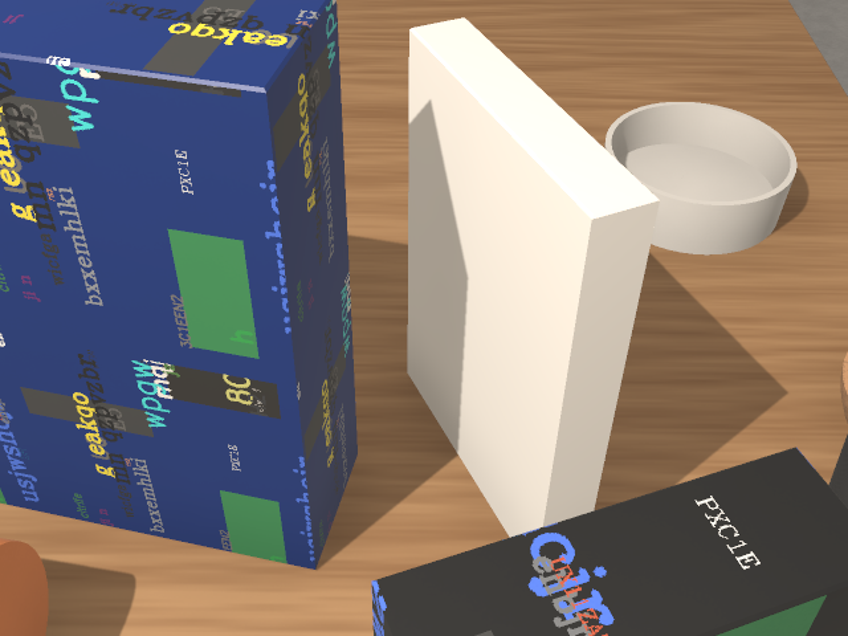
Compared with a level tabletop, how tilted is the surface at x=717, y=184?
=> 0 degrees
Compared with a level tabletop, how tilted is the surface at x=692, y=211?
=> 88 degrees
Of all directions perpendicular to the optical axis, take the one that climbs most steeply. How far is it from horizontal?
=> 48 degrees
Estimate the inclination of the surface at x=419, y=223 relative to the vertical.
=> 0 degrees
